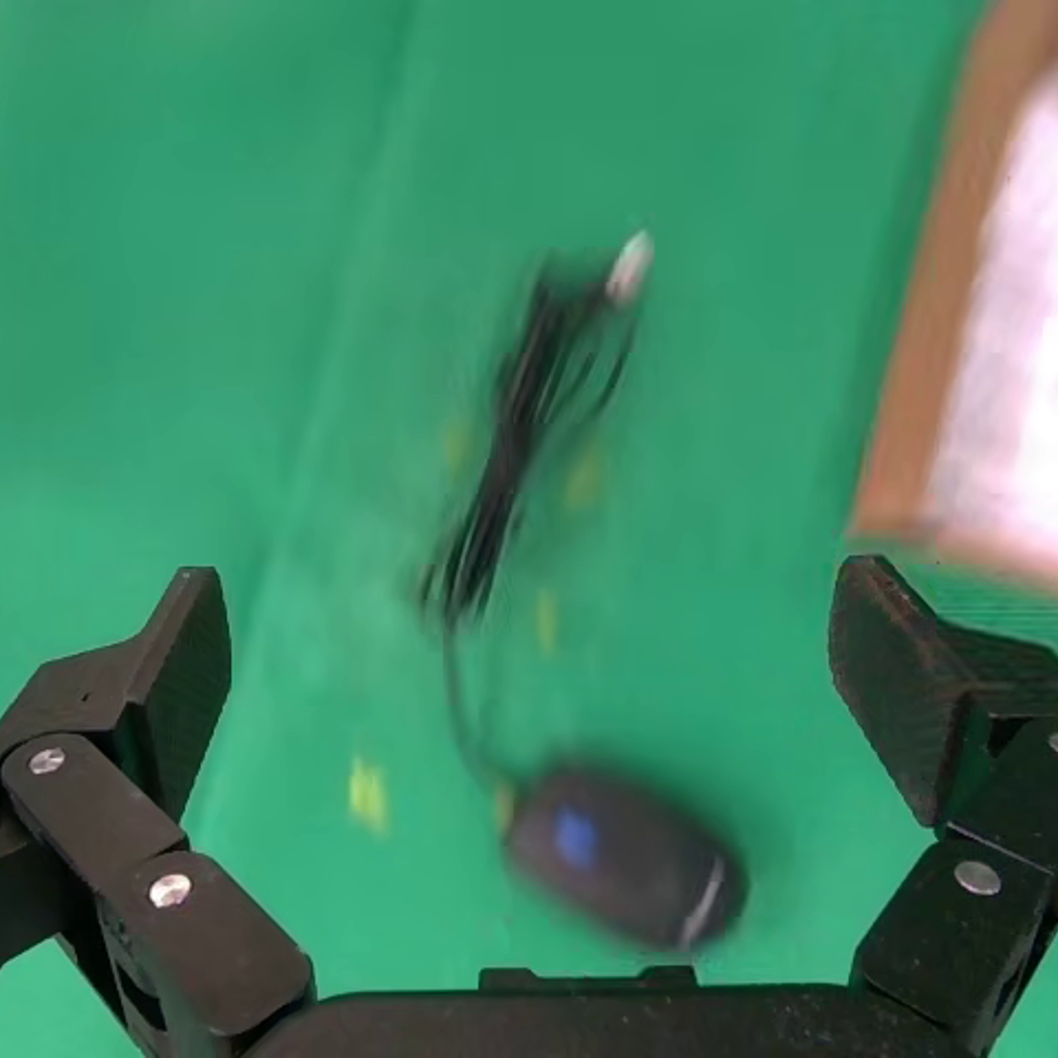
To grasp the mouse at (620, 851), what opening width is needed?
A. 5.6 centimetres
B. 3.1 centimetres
A
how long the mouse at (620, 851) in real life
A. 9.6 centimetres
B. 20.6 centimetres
A
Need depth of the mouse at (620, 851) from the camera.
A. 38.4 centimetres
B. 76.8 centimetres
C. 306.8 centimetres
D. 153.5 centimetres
A
